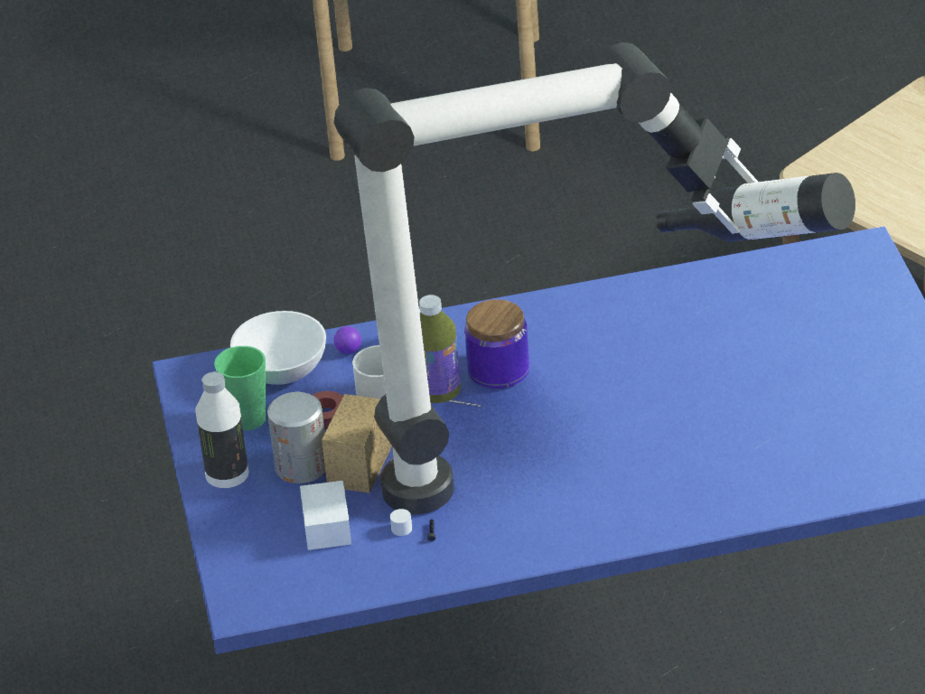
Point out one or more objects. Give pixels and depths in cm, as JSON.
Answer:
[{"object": "bottle", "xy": [772, 209], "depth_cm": 433.3}]

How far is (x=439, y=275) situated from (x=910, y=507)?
178.1 cm

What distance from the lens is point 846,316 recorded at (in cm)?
467.3

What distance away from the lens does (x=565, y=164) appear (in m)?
6.229

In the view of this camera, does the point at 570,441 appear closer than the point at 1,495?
Yes

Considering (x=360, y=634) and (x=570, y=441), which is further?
(x=360, y=634)

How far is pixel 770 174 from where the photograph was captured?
6158 mm

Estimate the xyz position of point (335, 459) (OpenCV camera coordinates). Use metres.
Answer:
(-0.173, 0.153, 4.421)

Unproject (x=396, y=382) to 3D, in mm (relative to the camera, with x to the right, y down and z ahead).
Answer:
(-87, 47, 4281)

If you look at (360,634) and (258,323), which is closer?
(258,323)

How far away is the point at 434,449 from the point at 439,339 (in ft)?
0.731

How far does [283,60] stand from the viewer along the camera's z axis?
6.577 m

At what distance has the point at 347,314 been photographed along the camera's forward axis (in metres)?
5.910

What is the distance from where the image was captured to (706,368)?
15.105ft

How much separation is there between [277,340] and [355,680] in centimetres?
72.9

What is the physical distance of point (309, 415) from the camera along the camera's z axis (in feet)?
14.467

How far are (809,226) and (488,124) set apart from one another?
488mm

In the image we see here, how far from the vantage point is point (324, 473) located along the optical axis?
4.475 m
